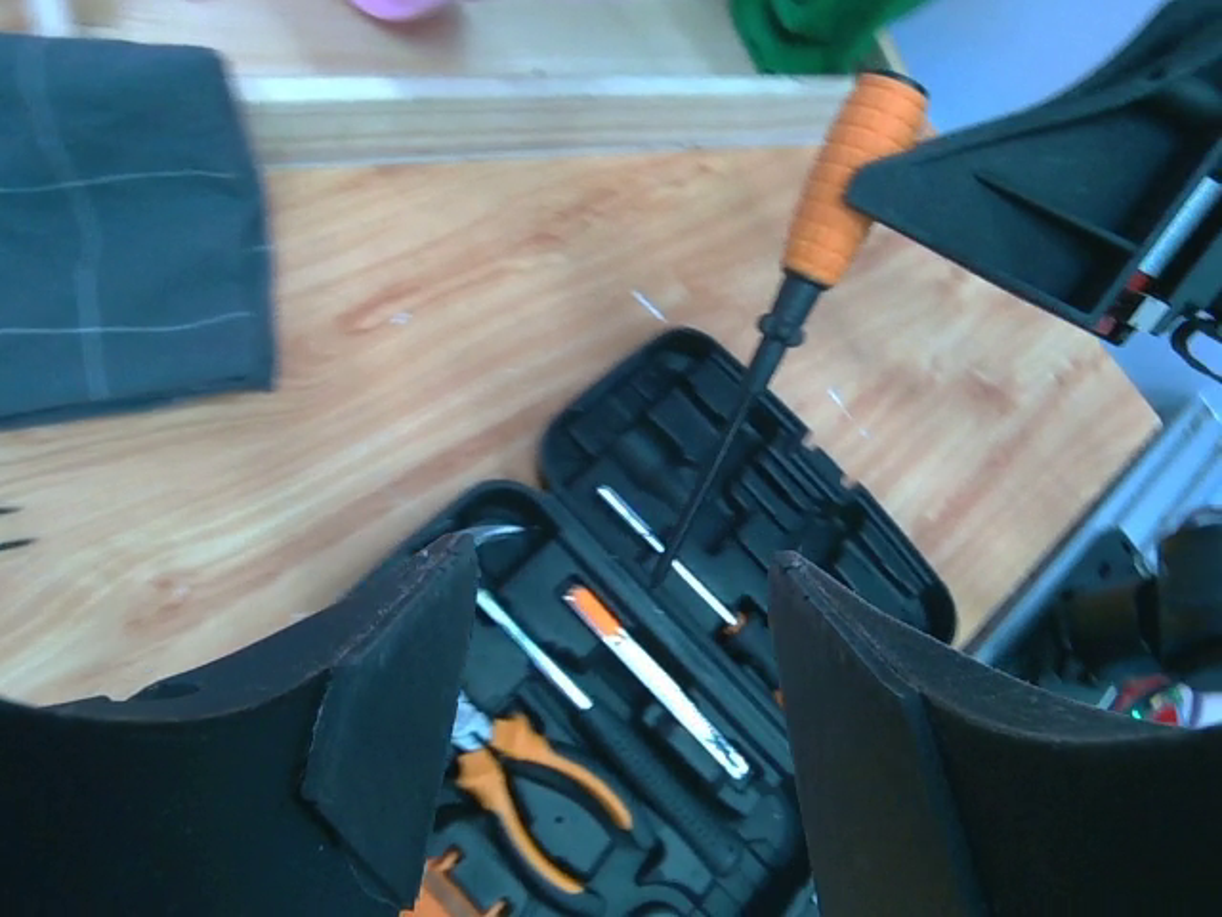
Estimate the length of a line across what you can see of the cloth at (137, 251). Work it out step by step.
Actual size ≈ 15.7 cm
Opposite edges: (137, 44), (137, 407)
Size in pixels = 407 − 44 = 363 px
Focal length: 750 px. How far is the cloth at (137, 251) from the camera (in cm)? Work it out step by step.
Depth = focal length × actual size / size in pixels = 750 × 15.7 / 363 = 32.4 cm
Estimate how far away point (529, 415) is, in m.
0.424
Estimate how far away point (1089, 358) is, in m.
0.634
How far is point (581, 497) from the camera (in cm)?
39.5
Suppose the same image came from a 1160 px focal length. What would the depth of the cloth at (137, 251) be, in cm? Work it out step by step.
Depth = focal length × actual size / size in pixels = 1160 × 15.7 / 363 = 50.2 cm
